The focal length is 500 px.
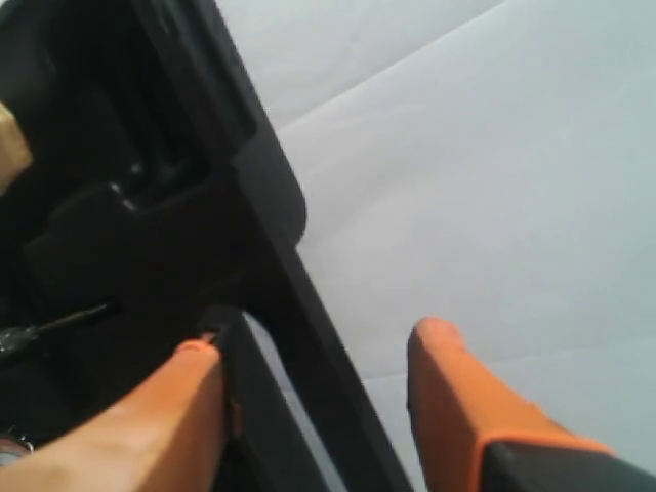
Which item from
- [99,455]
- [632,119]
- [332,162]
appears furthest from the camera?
[332,162]

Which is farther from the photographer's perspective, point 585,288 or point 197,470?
point 585,288

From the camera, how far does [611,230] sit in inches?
14.50

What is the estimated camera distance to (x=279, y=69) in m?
0.48

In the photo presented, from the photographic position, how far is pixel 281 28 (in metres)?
0.46

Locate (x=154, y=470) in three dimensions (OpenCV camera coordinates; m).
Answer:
(-0.022, 0.031, 0.065)

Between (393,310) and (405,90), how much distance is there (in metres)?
0.20

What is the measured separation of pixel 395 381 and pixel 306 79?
0.31m

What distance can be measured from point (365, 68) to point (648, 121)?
8.45 inches

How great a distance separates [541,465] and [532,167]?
1.154ft

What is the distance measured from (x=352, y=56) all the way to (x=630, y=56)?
20.8 centimetres

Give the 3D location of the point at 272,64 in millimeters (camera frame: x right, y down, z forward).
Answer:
(-51, -152, 479)

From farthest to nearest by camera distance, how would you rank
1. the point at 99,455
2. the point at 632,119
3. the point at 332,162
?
1. the point at 332,162
2. the point at 632,119
3. the point at 99,455

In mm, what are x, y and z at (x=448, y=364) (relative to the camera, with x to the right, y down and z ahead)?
(23, 26, 95)

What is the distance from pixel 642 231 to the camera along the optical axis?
14.13 inches

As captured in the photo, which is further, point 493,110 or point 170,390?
point 493,110

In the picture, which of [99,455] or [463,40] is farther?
[463,40]

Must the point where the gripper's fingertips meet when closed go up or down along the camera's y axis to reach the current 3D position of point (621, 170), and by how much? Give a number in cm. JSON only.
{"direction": "up", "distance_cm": 7.0}

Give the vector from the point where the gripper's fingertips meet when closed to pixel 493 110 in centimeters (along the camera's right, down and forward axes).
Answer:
(12.8, -12.0, 26.8)

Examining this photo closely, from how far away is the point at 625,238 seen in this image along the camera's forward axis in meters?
0.36

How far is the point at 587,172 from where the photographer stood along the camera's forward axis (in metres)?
0.37

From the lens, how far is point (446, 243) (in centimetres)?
43.7

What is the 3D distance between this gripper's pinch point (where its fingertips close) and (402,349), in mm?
388

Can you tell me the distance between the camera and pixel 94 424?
7.4 cm

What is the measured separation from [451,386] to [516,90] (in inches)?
13.27

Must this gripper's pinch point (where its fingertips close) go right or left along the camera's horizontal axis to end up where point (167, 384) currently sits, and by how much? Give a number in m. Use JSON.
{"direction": "left", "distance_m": 0.026}

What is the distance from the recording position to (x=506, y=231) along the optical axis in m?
0.41
